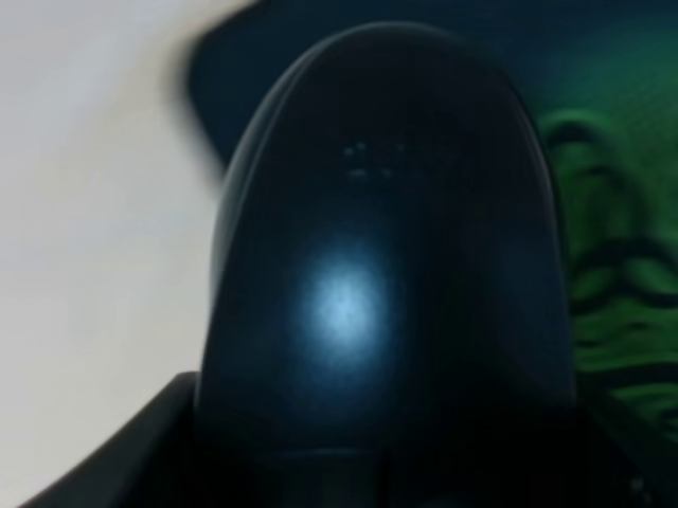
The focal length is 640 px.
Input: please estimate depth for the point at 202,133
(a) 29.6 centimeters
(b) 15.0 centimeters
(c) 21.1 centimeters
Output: (c)
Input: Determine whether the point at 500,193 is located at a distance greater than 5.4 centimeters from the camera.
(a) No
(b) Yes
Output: (b)
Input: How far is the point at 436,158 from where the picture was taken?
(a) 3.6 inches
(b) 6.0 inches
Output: (a)
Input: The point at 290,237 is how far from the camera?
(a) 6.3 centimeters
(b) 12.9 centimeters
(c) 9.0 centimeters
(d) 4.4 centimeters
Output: (c)
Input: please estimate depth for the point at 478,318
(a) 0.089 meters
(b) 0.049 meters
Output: (a)
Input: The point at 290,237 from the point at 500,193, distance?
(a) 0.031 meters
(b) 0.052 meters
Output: (a)
